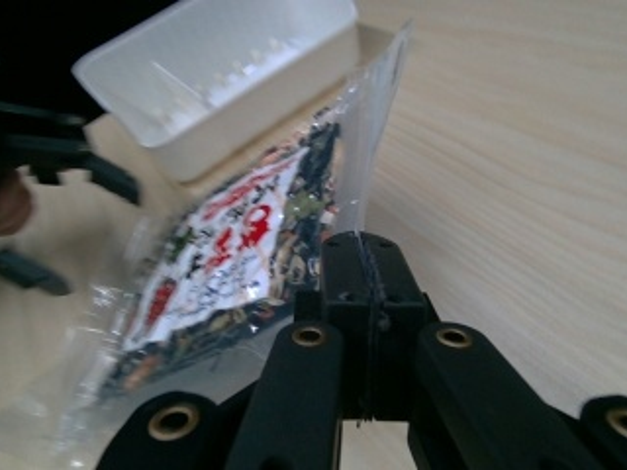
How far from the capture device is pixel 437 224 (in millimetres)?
268

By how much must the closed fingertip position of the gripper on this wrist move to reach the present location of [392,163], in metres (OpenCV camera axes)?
(0.050, -0.059, 0.203)

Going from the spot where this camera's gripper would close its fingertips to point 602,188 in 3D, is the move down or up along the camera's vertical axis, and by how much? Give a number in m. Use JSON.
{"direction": "up", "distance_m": 0.034}

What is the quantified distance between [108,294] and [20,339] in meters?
0.075

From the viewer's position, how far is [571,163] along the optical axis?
0.268 metres

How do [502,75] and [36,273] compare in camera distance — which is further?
[502,75]

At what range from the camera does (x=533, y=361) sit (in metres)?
0.201

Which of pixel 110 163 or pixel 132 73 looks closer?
pixel 110 163

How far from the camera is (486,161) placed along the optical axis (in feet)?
0.952

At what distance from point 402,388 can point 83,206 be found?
1.348 feet

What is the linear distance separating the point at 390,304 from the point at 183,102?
437 millimetres

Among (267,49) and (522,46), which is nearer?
(522,46)

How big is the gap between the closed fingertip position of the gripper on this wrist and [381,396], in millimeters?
41

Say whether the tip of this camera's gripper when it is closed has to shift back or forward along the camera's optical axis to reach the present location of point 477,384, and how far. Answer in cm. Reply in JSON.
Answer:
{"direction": "back", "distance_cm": 5.4}

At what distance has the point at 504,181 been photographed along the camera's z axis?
0.902 ft

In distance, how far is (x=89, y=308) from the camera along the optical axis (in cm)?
31.6

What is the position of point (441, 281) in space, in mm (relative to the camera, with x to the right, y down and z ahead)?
(73, 26, 242)

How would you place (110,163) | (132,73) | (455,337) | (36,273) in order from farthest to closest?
(132,73), (110,163), (36,273), (455,337)

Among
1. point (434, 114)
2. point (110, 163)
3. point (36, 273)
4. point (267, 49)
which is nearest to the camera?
point (36, 273)

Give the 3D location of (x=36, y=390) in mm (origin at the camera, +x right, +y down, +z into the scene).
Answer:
(-185, 104, 282)

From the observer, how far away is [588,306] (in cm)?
21.0

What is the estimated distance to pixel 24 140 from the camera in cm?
26.7

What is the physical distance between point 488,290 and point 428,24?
318 millimetres

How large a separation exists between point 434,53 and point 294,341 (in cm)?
39.1

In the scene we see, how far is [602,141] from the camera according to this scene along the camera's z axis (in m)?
0.272

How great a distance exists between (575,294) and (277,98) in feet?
0.892

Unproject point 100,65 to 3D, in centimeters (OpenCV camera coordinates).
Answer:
(-20.1, -16.1, 40.0)
